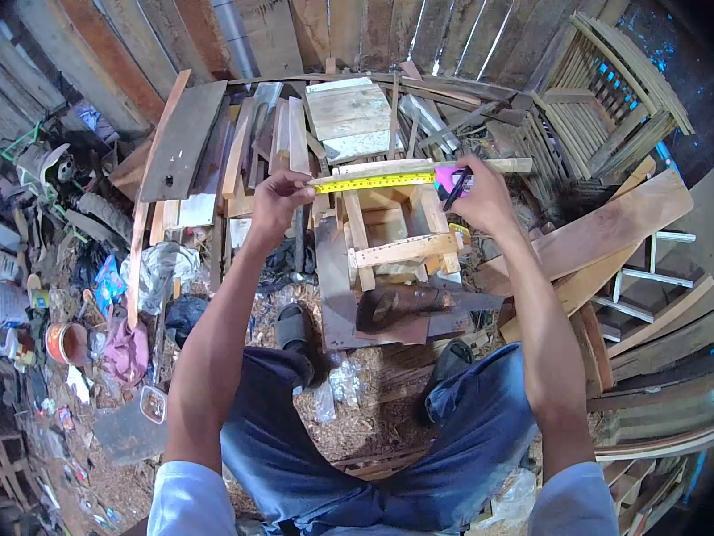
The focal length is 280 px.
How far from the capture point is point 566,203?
910mm

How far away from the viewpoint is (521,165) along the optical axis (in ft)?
1.35

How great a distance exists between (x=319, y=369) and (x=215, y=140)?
0.73m

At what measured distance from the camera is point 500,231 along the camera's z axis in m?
0.29

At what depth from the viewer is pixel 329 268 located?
60.9cm

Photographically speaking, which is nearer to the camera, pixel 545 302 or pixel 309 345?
pixel 545 302

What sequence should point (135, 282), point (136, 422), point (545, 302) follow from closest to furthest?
point (545, 302) < point (136, 422) < point (135, 282)

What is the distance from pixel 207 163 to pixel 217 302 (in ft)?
1.74

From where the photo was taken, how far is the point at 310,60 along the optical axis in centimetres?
86.4

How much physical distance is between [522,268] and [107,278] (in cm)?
133.8

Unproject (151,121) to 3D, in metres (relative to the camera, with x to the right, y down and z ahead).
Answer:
(-0.944, -0.689, 0.873)

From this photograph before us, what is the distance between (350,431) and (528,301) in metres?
0.64

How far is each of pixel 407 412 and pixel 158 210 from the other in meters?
0.97

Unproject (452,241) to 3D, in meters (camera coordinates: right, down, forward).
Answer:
(0.146, -0.040, 0.403)

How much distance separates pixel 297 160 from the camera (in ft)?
2.32

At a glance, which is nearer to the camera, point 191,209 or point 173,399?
point 173,399

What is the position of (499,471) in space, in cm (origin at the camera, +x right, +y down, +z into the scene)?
(20.2, 27.9, 26.3)

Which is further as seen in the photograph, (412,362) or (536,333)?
(412,362)

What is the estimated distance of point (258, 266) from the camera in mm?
345

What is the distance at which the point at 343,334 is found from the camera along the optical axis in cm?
56.2

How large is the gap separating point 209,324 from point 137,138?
126.2cm

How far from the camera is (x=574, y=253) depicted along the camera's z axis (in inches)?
26.03

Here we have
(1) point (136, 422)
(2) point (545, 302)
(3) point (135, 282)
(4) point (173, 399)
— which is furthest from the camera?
(3) point (135, 282)
